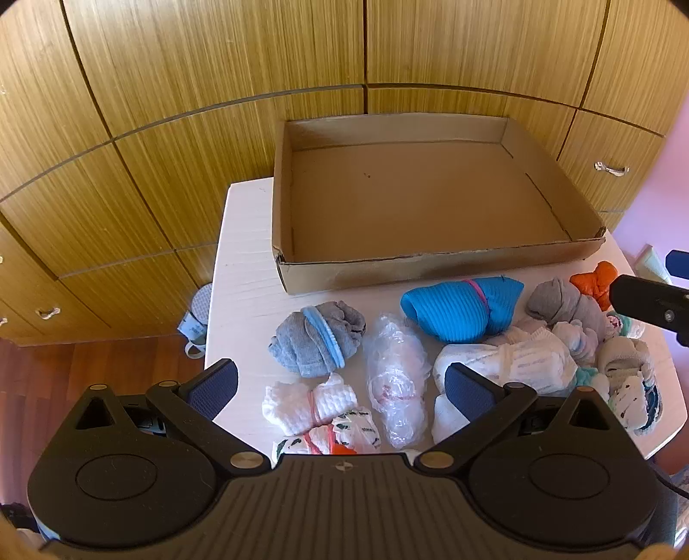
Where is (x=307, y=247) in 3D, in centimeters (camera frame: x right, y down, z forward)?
(-3.5, -3.8, 28.6)

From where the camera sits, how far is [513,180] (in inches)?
13.21

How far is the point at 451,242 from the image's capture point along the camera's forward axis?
0.287m

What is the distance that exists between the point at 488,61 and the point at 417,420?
0.386 m

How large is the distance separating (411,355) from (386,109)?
11.56 inches

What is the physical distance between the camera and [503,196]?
12.65 inches

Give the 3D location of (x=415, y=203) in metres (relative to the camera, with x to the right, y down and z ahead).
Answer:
(0.071, -0.088, 0.315)

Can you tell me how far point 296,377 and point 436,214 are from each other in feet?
0.676

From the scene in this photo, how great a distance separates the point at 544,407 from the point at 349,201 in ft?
0.913

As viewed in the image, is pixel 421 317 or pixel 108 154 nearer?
pixel 421 317

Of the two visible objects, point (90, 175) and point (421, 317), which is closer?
point (421, 317)

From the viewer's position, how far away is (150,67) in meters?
0.246

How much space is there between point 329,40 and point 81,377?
97.1 centimetres

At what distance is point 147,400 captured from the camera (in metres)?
0.076

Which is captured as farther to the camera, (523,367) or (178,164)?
(178,164)

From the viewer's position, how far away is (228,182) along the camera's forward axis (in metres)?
0.400

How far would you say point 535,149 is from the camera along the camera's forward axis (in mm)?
320

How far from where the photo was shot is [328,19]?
0.792ft

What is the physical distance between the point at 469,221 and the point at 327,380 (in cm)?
20.7

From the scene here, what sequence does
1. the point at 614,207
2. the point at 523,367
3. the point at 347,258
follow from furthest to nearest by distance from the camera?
1. the point at 614,207
2. the point at 347,258
3. the point at 523,367

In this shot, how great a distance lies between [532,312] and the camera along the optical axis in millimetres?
232

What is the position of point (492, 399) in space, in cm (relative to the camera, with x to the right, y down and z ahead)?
(4.6, 3.5, 9.0)

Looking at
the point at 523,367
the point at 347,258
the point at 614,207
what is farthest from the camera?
the point at 614,207
